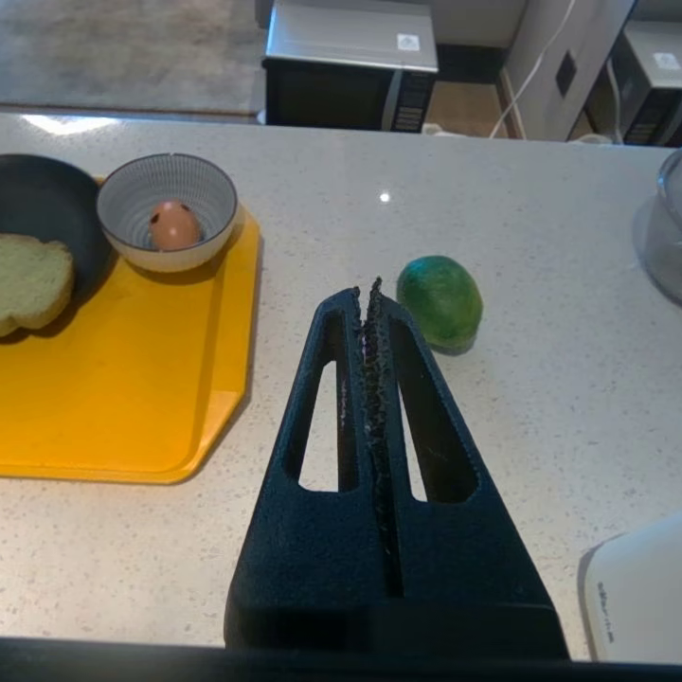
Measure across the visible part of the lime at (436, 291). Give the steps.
Real size ≈ 8.2 cm
Endpoints: (413, 260), (473, 342)
Apparent size = √((473 - 413)² + (342 - 260)²) = 102 px
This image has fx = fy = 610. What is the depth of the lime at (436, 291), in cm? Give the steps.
Distance from the camera = focal length × real size / apparent size = 610 × 8.2 / 102 = 49.0 cm
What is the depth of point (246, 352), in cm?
47.3
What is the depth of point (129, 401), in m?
0.475
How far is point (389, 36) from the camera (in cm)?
183.2
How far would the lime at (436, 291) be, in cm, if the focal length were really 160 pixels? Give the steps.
Distance from the camera = focal length × real size / apparent size = 160 × 8.2 / 102 = 12.9 cm
